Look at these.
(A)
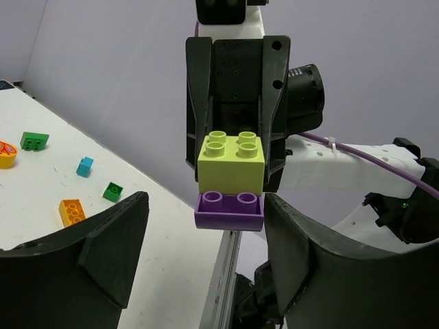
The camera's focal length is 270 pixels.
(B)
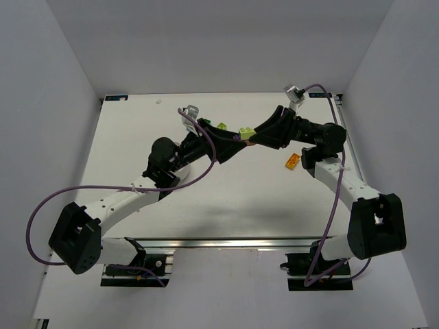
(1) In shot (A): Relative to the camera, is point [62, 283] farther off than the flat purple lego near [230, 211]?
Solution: No.
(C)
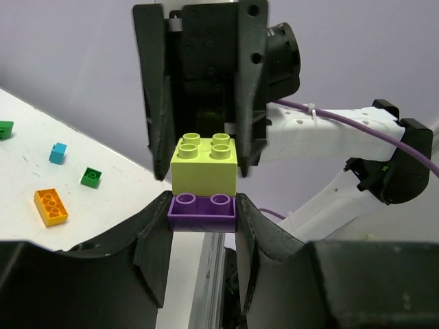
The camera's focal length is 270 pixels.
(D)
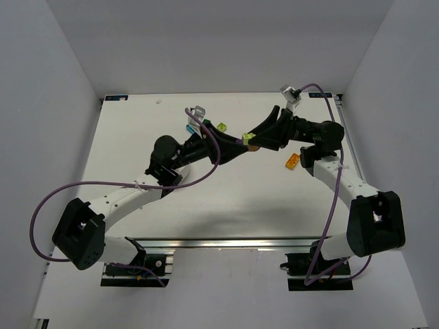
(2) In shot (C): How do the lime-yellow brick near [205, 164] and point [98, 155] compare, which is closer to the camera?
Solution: The lime-yellow brick near [205, 164].
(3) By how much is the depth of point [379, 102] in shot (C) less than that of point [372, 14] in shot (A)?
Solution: 16.0 centimetres.
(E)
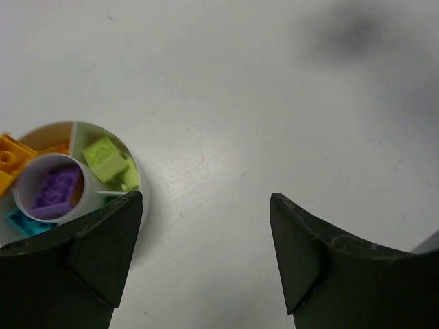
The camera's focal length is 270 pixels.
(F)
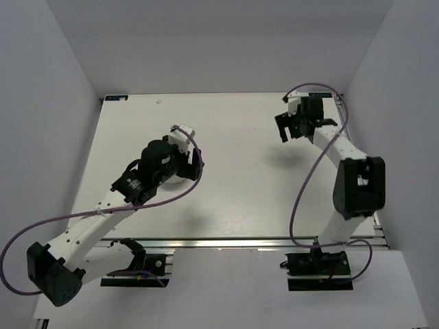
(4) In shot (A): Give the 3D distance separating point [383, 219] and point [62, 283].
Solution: 42.7 centimetres.
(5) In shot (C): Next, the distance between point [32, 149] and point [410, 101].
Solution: 82.9 centimetres.
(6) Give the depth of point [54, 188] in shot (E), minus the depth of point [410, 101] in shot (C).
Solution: -35.4 centimetres.
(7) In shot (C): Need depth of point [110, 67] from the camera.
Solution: 64.7 centimetres.
